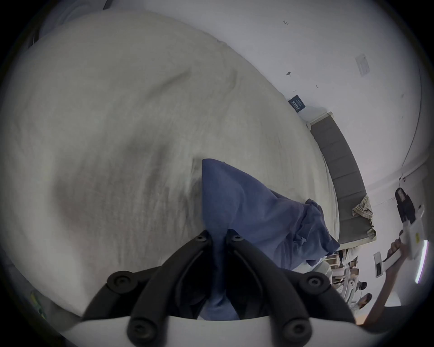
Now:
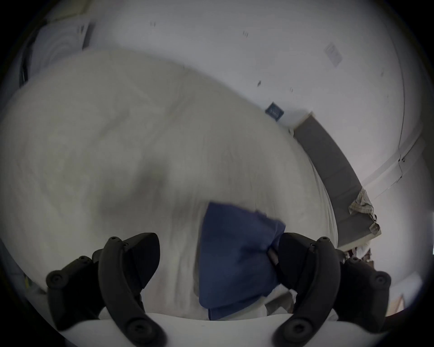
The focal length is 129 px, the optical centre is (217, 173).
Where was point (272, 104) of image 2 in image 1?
[296, 96]
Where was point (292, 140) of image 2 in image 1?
[311, 136]
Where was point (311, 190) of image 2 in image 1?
[323, 186]
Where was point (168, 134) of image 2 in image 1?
[235, 107]
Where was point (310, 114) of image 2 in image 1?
[329, 114]
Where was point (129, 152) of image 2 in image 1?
[203, 119]
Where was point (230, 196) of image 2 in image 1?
[284, 182]
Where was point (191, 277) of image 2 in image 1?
hidden
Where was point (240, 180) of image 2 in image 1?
[288, 168]
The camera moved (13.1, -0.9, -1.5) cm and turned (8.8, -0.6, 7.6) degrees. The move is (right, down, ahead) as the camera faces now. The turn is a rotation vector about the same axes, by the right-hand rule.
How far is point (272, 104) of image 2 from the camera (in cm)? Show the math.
Match in image 1: (296, 96)
Lens distortion: too large to triangulate
Depth ≈ 100.0 cm
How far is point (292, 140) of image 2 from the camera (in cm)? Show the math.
Match in image 1: (311, 136)
Lens distortion: too large to triangulate
Depth ≈ 90.2 cm
